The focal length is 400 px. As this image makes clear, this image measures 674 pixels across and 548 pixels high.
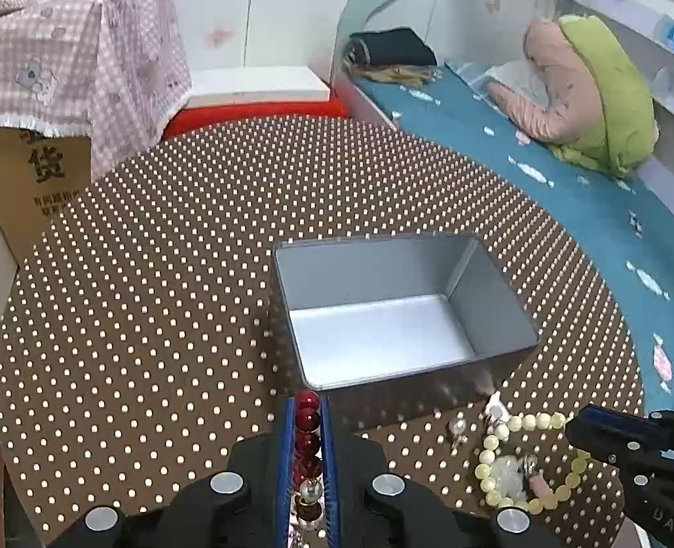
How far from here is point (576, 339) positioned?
1.042 ft

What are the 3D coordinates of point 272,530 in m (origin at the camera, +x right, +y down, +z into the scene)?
(-0.012, 0.048, 0.065)

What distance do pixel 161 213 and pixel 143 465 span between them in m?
0.23

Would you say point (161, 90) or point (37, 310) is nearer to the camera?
point (37, 310)

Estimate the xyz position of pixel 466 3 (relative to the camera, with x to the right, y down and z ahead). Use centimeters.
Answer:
(61.7, -126.7, 152.1)

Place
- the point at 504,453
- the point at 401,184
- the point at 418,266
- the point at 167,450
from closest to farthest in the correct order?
1. the point at 167,450
2. the point at 504,453
3. the point at 418,266
4. the point at 401,184

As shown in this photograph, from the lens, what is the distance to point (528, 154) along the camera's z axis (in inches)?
50.08

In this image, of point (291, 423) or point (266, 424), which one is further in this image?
point (266, 424)

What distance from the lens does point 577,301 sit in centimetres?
35.3

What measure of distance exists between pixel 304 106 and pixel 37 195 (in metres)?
0.94

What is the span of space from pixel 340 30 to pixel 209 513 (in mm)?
1791

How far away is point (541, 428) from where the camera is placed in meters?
0.25

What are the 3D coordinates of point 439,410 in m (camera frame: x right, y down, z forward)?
(0.068, 0.087, 0.248)

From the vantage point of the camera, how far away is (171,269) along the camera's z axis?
11.78 inches

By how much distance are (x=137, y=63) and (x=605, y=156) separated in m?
1.60

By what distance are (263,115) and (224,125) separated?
0.98 meters

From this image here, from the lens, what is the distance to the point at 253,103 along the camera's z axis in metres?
1.33

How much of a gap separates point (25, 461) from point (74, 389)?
0.06 meters

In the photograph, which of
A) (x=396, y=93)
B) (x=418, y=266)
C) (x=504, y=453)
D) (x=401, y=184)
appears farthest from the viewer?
(x=396, y=93)

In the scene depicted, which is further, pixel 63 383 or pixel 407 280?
pixel 407 280

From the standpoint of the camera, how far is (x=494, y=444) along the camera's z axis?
0.23m

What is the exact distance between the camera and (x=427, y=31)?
1.60 metres

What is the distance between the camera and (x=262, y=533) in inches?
2.50
